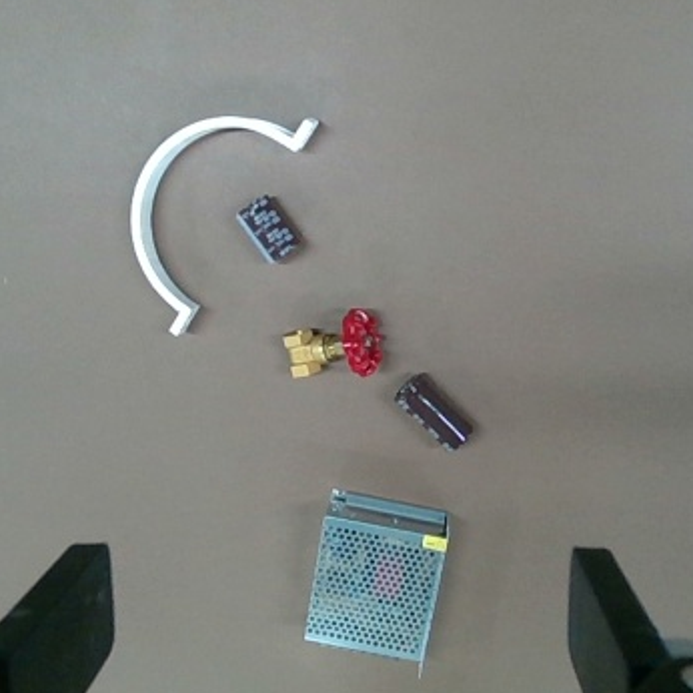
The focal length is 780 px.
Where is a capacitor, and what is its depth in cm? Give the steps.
Position in the image: (433, 413)
Endpoints: (405, 382), (465, 442)
Size in the image = √((465 - 405)² + (442 - 382)²) = 85 px
True size ≈ 6.7 cm
Depth = focal length · true size / size in the image = 780 · 6.7 / 85 = 61.5 cm
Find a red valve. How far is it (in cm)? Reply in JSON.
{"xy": [339, 347], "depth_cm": 60.7}
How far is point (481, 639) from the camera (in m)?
0.65
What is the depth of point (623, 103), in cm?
58.3
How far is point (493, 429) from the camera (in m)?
0.63
